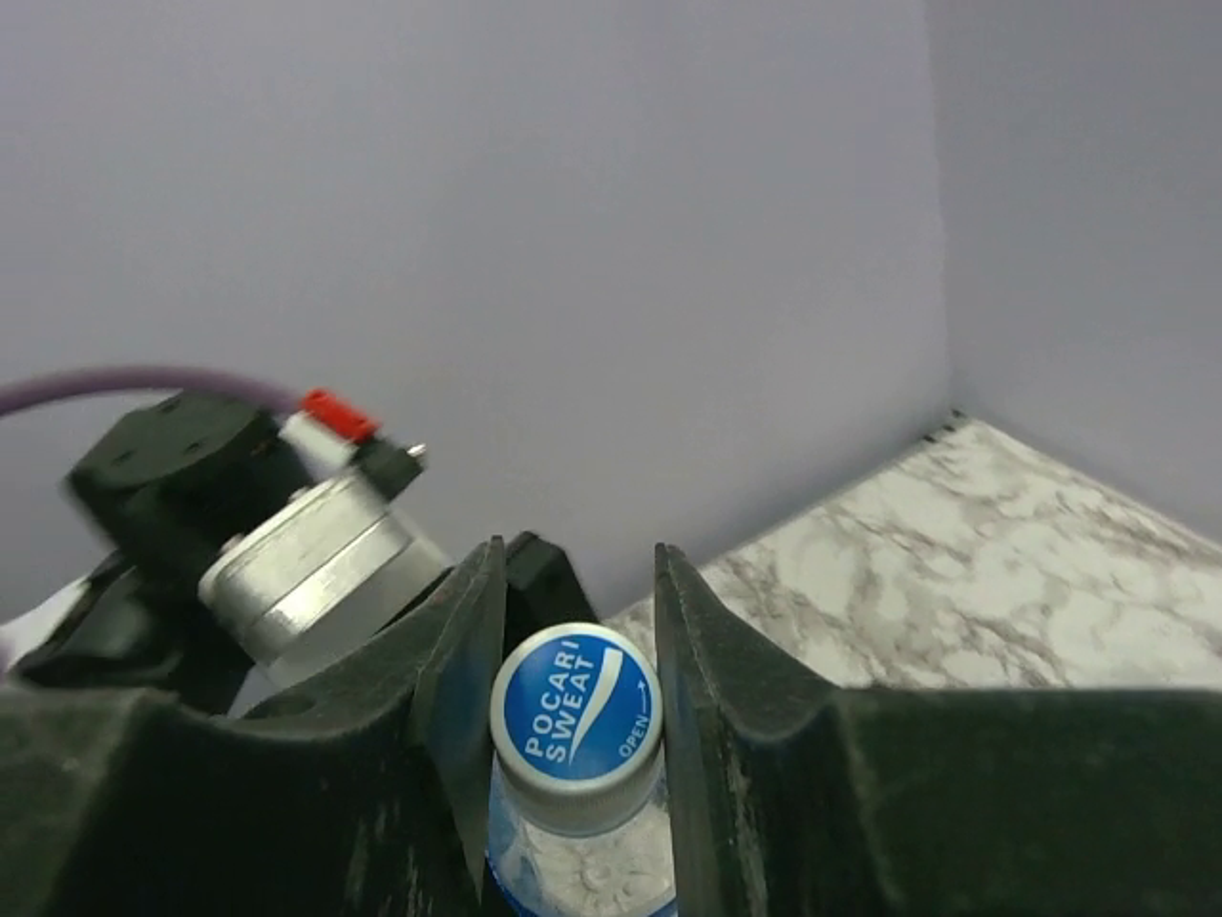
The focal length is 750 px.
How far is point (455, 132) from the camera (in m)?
0.57
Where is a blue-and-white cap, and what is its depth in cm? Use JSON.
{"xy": [575, 717], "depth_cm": 11.7}
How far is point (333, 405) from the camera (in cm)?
19.8
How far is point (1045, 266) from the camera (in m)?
0.72
